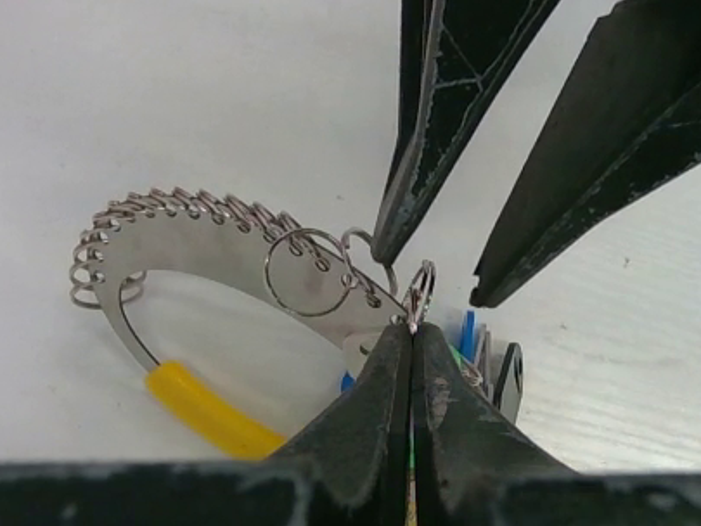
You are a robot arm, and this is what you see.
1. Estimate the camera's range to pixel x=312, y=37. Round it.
It's roughly 30 centimeters from the lens.
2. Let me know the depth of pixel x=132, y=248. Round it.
It's about 19 centimeters away.
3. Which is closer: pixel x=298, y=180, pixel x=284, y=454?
Pixel x=284, y=454 is closer.
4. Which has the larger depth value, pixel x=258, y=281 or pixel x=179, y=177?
Pixel x=179, y=177 sits farther back.
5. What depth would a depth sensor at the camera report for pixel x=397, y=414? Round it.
It's about 9 centimeters away.
